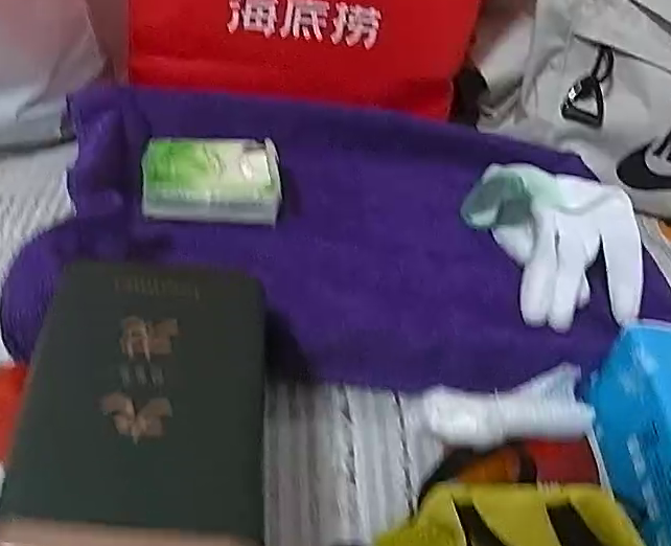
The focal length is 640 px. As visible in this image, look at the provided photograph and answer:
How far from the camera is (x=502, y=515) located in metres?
0.231

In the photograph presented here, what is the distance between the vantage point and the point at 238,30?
0.404 metres

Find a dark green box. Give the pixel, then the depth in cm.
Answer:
(141,434), 17.7 cm

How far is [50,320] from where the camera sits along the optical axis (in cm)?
20.6

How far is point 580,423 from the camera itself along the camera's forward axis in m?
0.278

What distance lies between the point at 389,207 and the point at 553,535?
0.232m

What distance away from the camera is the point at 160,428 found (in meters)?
0.181

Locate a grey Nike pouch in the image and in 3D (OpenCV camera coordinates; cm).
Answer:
(652, 110), at (24.0, -13.5, 44.2)

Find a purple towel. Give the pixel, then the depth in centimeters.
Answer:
[382, 234], 38.1 centimeters

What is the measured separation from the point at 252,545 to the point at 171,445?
38 mm

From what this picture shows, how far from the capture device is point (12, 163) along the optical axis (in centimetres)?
37.7

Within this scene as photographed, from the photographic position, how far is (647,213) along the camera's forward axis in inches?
20.01

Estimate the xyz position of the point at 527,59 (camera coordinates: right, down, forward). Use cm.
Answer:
(14.4, -16.6, 45.4)

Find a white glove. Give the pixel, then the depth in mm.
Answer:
[569,234], 351 mm

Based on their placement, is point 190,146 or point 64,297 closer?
point 64,297

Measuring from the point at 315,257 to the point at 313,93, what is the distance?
14.6cm

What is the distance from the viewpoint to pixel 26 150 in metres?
0.392

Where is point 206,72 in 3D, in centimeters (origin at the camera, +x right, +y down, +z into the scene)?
(-8.4, -14.0, 42.1)

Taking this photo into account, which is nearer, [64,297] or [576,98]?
[64,297]

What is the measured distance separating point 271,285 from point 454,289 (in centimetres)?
10.2

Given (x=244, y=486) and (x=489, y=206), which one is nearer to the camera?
(x=244, y=486)

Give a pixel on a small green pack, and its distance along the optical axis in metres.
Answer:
(207, 177), 0.349 metres
